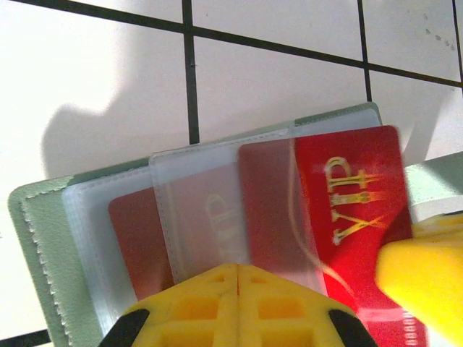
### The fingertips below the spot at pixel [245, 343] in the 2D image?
No.

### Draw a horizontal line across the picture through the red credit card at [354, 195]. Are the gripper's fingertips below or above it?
In the picture, the gripper's fingertips are below the red credit card at [354, 195].

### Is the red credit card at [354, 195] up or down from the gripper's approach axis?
It's up in the gripper's frame.

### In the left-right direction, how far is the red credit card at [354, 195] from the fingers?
Maybe 40 mm right.

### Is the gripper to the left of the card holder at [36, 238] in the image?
no

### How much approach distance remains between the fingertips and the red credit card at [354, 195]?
Something like 14 mm.

